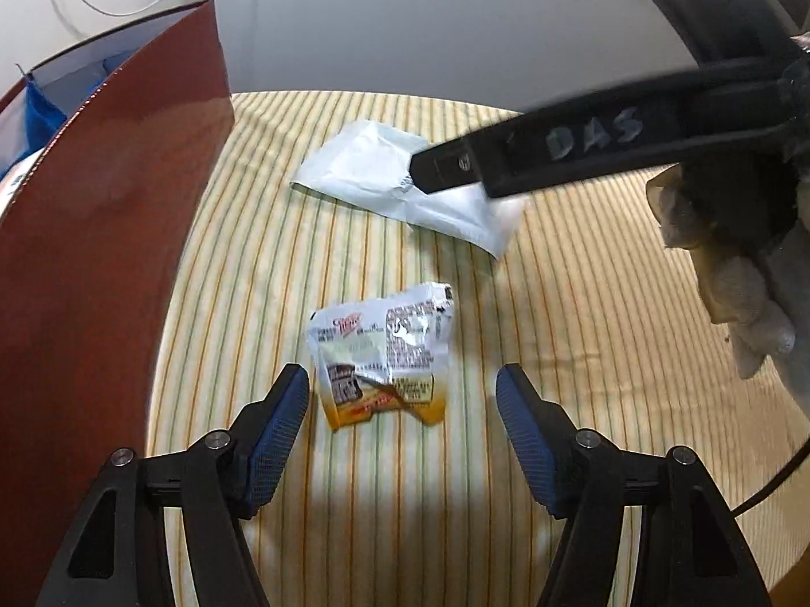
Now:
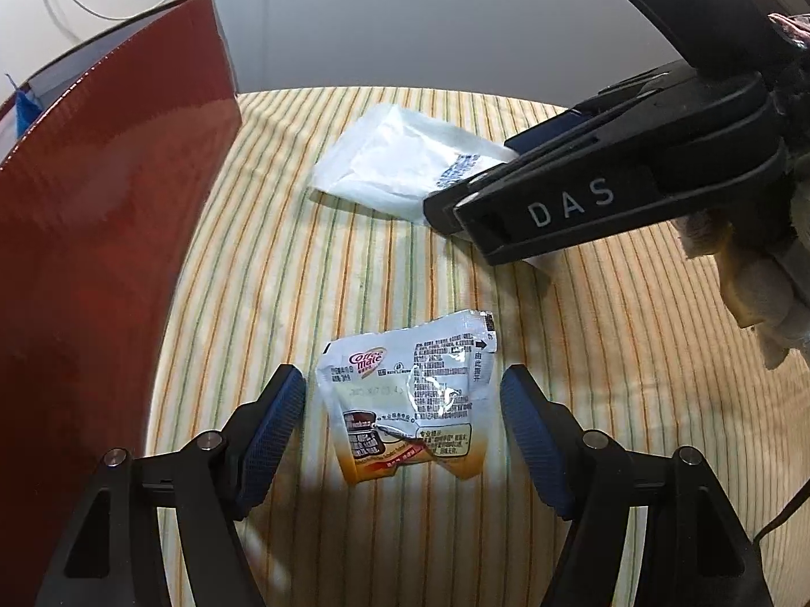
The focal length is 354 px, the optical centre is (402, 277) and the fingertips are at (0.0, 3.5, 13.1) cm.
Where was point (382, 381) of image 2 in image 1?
[360, 339]
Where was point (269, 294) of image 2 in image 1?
[263, 270]
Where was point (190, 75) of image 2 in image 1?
[193, 76]
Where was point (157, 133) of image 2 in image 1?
[161, 128]
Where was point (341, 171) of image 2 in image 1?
[323, 170]
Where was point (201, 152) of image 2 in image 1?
[199, 145]
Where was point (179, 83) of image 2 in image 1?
[182, 84]
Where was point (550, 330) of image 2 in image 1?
[502, 303]
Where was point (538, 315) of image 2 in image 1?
[492, 291]
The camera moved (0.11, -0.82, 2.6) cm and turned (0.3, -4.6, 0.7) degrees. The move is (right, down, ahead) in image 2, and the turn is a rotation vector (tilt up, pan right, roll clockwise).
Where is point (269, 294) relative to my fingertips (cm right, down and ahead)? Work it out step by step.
Same point in image 1: (263, 270)
Lens distortion: too large to triangulate
Depth ≈ 13.6 cm
Right of the camera ≈ -5.4 cm
Down from the camera ≈ 0.7 cm
From the fingertips = (right, down, depth) - fingertips = (-5.4, 0.7, 13.6) - (0.0, 3.5, 13.1) = (-5.4, -2.8, 0.5) cm
Between the fingers? no
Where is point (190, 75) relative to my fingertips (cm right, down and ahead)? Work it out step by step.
Same point in image 1: (193, 76)
Lens distortion: large, but it mostly cancels out here
With the camera's turn undone = (193, 76) rotated by (-0.3, 4.6, -0.7) degrees = (228, 89)
Shift in x = 228 - 190 = 38 px
Pixels from centre = 228 - 402 = -174 px
Depth = (focal length × move right - pixels from centre × move ahead) / shift = (354 × 0.11 - (-174) × 2.6) / 38 = (38.94 - (-452.4)) / 38 = 491.34 / 38 = 12.9 cm
Right of the camera ≈ -10.4 cm
Down from the camera ≈ -9.9 cm
From the fingertips = (right, down, depth) - fingertips = (-10.4, -9.9, 12.9) - (0.0, 3.5, 13.1) = (-10.4, -13.4, -0.2) cm
Between the fingers? no
